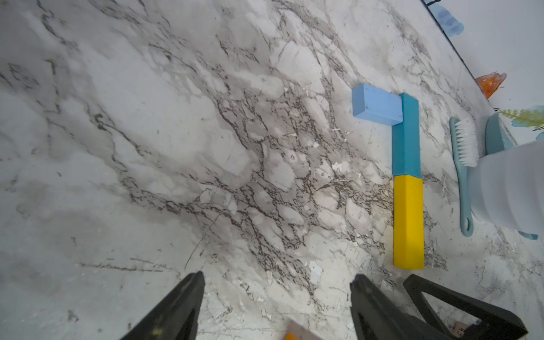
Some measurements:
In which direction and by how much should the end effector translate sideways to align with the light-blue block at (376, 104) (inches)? Right by 4 inches.
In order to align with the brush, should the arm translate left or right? Right.
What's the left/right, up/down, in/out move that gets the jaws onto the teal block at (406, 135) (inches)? Right by 6 inches; up by 1 inch; forward by 6 inches.
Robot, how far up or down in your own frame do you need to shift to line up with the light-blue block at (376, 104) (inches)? Up by 2 inches.
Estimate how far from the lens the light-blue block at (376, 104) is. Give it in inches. 8 inches.
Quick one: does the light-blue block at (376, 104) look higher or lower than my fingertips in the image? The light-blue block at (376, 104) is higher in the image.
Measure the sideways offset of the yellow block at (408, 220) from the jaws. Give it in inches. Right by 5 inches.
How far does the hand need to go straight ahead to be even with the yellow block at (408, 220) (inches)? 4 inches.
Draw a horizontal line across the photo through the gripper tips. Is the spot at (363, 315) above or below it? The spot at (363, 315) appears below the gripper tips in the photo.
